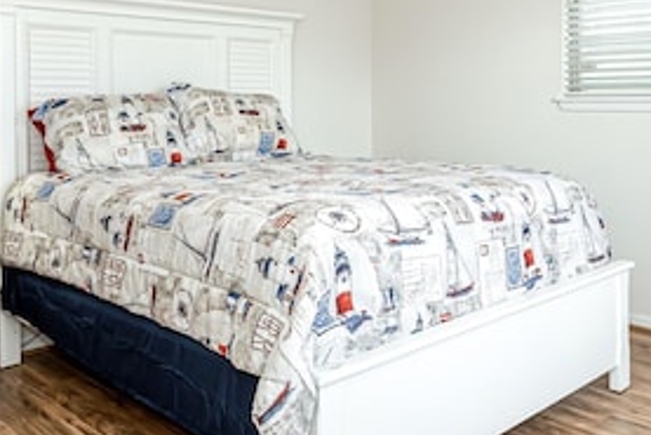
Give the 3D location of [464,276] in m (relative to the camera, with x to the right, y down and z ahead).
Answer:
(0.42, 0.17, 2.24)

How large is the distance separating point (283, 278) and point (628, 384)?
1.81 metres

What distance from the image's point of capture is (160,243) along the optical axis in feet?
7.90

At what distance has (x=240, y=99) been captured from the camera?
3.89 m

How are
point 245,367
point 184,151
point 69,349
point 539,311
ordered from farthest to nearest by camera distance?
point 184,151
point 69,349
point 539,311
point 245,367

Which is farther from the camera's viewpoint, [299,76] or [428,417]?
[299,76]

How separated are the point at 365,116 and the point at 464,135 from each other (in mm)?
846

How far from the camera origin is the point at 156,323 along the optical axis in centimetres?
242

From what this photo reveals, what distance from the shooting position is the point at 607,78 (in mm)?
3689

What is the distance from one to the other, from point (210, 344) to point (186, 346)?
0.16 m

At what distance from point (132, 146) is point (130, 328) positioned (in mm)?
1105

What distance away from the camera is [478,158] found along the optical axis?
14.4ft

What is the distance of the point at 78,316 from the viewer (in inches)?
113

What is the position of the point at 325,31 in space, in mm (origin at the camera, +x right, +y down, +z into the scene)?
(9, -1210, 4747)

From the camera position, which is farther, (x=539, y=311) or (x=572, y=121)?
(x=572, y=121)

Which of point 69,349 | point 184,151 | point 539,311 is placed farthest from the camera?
point 184,151

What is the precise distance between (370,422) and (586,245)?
47.7 inches

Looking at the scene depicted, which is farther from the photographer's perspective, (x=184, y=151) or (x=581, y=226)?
(x=184, y=151)

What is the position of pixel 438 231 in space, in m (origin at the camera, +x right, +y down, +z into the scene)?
(0.34, 0.04, 2.19)

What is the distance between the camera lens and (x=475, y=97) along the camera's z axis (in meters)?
4.34

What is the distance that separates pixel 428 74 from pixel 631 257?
5.58 ft

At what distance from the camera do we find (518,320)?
2.39m

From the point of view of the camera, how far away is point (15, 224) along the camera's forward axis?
132 inches
